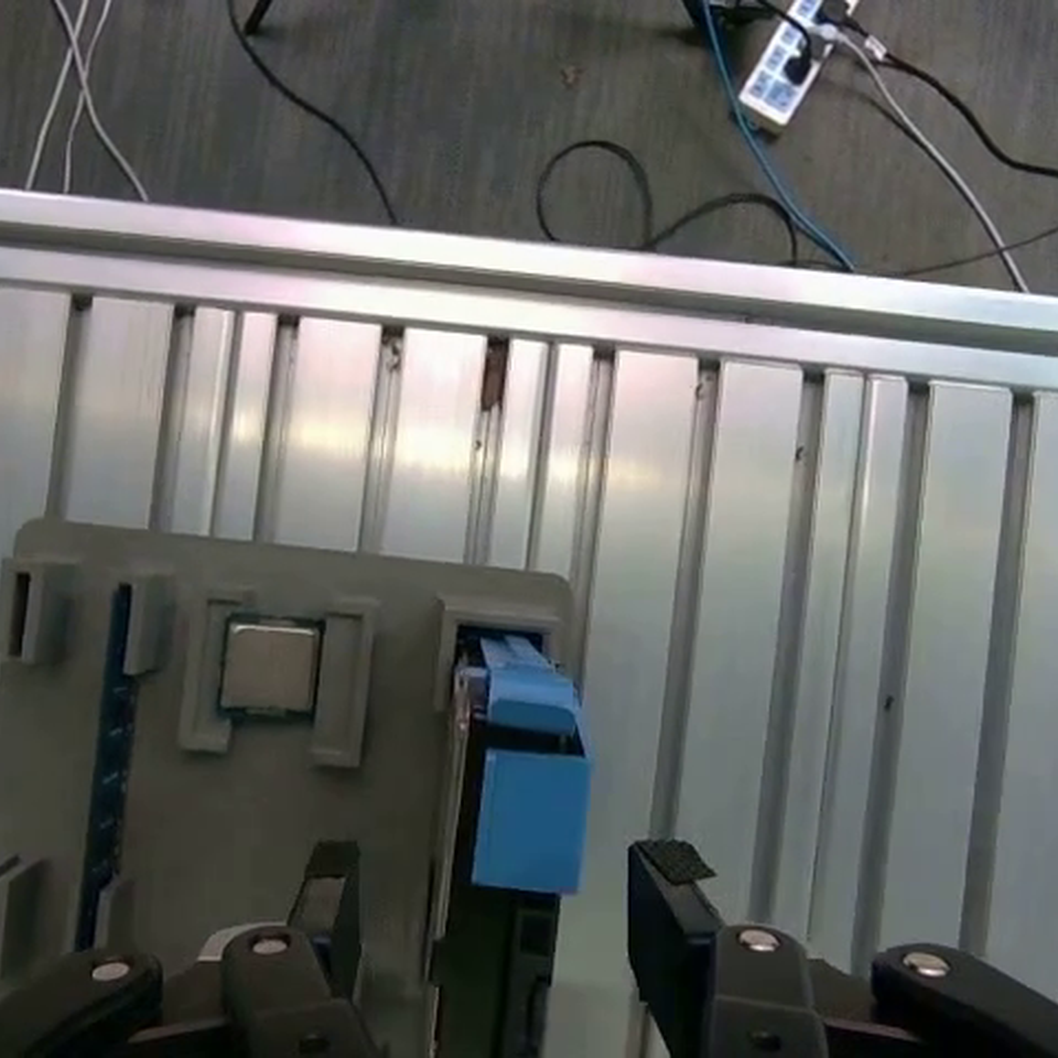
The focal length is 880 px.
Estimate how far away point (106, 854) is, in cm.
30.7
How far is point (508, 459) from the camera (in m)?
0.328
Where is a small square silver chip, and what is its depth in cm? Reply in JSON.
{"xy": [272, 668], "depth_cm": 30.9}
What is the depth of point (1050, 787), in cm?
32.3
